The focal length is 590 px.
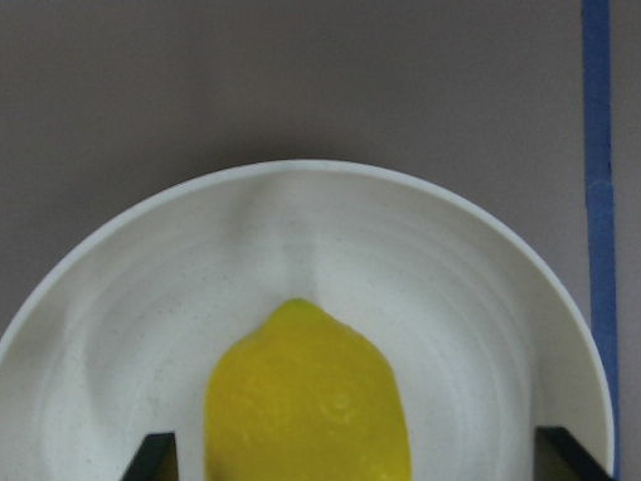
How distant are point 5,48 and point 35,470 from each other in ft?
0.42

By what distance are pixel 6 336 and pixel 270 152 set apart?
0.305ft

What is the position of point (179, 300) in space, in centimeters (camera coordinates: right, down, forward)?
(-4.5, 1.9, 18.6)

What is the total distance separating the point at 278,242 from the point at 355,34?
0.231 ft

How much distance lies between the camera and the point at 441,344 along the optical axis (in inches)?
7.91

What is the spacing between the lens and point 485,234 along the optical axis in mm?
177

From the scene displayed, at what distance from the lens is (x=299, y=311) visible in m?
0.17

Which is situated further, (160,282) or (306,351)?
(160,282)

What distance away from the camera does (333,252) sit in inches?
7.45

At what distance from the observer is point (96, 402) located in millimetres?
187

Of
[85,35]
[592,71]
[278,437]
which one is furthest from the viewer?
[592,71]

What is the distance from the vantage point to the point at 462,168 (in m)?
0.20

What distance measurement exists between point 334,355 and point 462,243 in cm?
6.2

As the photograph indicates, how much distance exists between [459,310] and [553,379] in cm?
3.8

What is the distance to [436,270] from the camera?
19.2 cm

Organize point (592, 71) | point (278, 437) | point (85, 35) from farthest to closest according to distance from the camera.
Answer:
point (592, 71), point (85, 35), point (278, 437)

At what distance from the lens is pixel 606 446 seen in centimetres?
18.9

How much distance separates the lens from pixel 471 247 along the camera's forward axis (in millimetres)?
185

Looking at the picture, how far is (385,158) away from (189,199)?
0.07m

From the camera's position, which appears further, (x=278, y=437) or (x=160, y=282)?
(x=160, y=282)

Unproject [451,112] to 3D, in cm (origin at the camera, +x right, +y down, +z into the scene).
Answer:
(4.3, -4.2, 19.4)

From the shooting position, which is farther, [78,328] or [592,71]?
[592,71]

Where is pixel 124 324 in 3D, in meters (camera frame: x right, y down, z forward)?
(-0.062, 0.026, 0.183)
